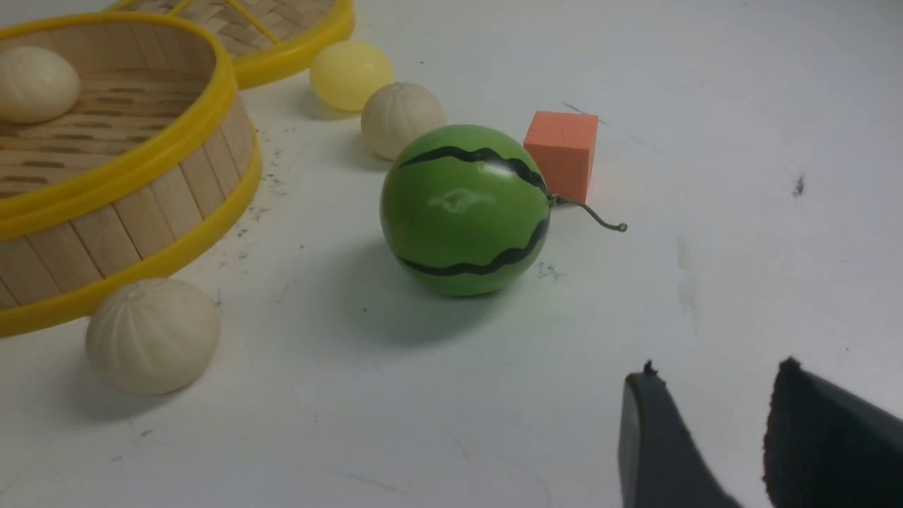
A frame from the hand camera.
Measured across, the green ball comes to 6.9 centimeters.
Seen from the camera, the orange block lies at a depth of 31.7 centimeters.
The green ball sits 24.7 centimeters from the camera.
